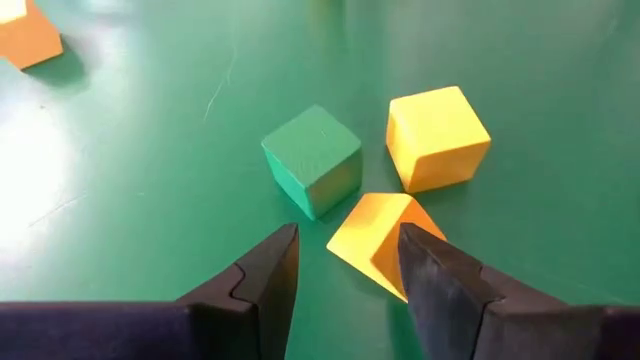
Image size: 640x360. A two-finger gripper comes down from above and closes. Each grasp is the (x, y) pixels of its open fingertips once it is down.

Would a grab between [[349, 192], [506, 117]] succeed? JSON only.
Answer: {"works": false, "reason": "blocked"}

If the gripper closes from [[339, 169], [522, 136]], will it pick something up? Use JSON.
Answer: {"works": false, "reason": "blocked"}

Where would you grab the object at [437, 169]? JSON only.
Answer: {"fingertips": [[371, 100], [509, 220]]}

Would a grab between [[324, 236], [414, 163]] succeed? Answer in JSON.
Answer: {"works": false, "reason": "blocked"}

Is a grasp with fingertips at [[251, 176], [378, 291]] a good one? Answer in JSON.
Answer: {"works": false, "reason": "blocked"}

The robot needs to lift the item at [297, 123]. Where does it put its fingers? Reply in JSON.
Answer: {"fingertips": [[258, 139], [374, 238]]}

